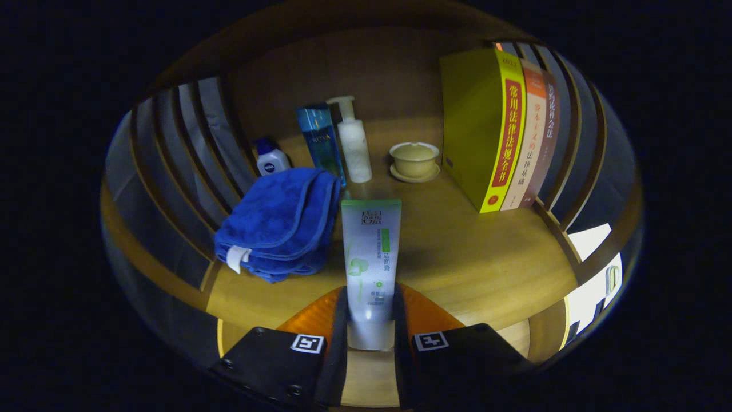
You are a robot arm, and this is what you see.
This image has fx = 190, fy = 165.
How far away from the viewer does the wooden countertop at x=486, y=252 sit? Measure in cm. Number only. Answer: 20.3
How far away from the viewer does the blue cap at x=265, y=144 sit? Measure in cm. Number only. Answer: 30.2
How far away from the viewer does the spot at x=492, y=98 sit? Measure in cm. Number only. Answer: 13.8
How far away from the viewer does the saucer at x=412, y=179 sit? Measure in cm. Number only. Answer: 32.6
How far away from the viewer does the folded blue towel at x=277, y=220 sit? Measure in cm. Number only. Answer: 20.7
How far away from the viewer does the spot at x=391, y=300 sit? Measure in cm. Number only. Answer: 11.7
